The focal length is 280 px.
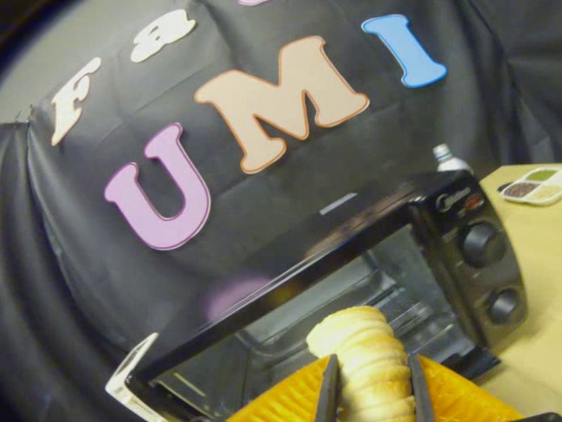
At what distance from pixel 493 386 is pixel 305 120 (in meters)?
0.674

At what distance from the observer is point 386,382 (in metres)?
0.101

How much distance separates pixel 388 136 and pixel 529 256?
496 millimetres

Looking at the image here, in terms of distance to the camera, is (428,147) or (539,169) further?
(428,147)

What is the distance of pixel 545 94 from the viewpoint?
0.582 metres

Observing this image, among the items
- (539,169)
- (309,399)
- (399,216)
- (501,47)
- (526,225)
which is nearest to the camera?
(309,399)

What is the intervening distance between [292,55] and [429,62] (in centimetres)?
39.8

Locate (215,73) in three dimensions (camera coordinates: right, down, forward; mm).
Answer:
(-200, -396, 633)

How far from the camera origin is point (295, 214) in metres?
0.669

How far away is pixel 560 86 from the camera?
497mm

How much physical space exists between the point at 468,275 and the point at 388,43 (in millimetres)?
776

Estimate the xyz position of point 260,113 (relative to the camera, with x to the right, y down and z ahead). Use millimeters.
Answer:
(-65, -263, 647)

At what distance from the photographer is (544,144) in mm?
685

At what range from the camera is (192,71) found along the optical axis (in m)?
0.633

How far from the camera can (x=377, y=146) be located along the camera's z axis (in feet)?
2.213

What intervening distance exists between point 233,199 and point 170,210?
0.541 feet

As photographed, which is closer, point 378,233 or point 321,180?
point 378,233

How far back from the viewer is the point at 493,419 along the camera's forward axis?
48 millimetres

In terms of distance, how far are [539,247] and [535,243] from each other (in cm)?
1.9

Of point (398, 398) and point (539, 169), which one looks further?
point (539, 169)

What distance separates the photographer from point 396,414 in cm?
8.5

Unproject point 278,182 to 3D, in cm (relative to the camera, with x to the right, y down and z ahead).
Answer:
(-0.8, -7.6, 66.6)

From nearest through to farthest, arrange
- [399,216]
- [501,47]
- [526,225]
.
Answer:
[399,216] → [526,225] → [501,47]
